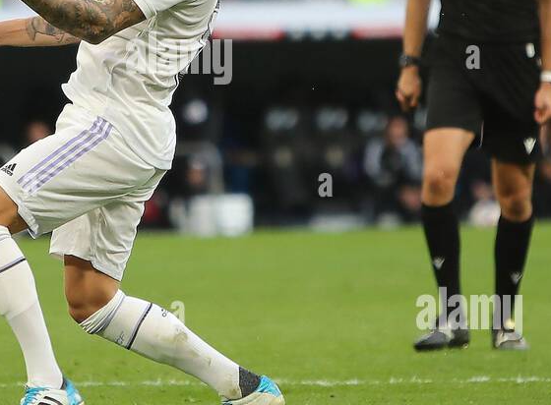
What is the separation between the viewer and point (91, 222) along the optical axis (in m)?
6.58

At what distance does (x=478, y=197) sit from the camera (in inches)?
794

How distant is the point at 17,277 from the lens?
6.38m

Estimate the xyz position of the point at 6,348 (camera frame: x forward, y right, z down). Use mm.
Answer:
(9550, -1290, 701)

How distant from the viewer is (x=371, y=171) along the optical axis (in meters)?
20.5

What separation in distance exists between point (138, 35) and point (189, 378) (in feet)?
8.17

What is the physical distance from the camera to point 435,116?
30.4ft

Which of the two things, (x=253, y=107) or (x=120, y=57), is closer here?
(x=120, y=57)

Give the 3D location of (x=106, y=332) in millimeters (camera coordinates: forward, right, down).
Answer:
(6557, -555, 429)

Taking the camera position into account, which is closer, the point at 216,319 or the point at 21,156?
the point at 21,156

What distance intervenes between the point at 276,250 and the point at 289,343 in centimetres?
654

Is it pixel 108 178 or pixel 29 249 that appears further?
pixel 29 249

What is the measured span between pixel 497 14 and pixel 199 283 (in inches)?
171

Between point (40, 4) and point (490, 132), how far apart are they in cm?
390

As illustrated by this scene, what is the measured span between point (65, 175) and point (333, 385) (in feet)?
6.93

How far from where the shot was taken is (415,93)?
30.4 feet

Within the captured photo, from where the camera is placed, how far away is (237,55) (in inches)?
841

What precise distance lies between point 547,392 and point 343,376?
39.9 inches

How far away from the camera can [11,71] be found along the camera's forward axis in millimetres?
20832

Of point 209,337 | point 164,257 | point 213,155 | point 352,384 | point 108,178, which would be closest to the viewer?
point 108,178

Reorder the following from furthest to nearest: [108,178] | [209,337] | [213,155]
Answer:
[213,155], [209,337], [108,178]

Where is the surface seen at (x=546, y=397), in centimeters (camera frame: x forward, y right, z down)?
(755, 101, 73)

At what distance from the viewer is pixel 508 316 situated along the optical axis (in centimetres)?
930
